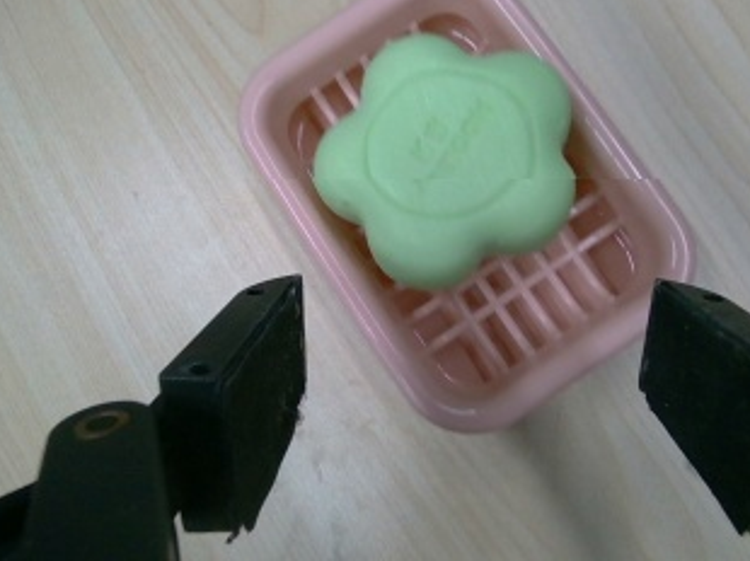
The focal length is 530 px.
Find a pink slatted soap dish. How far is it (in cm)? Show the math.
Position in the image: (635, 199)
Endpoints: (342, 13), (587, 370)
Size in the image = √((587 - 342)² + (370 - 13)²) = 433 px
Physical size ≈ 11.8 cm
Distance from the camera = focal length · physical size / size in the image = 530 · 11.8 / 433 = 14.4 cm
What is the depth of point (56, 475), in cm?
5.5
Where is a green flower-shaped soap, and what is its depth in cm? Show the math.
Position in the image: (446, 187)
Endpoints: (382, 272), (527, 54)
Size in the image = √((527 - 382)² + (272 - 54)²) = 262 px
Physical size ≈ 6.2 cm
Distance from the camera = focal length · physical size / size in the image = 530 · 6.2 / 262 = 12.5 cm
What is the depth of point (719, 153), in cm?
16.7
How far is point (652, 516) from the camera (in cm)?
15.9
